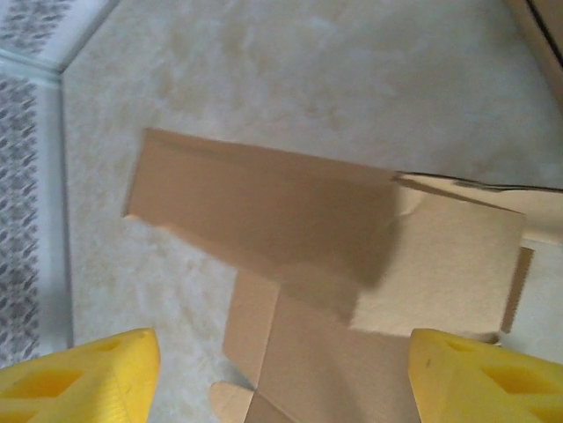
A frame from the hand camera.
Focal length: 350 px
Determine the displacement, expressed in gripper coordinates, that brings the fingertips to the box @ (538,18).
Shift 13.6 cm to the right, 8.7 cm up and 13.9 cm forward.
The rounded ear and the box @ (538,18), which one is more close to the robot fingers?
It's the box that's closer.
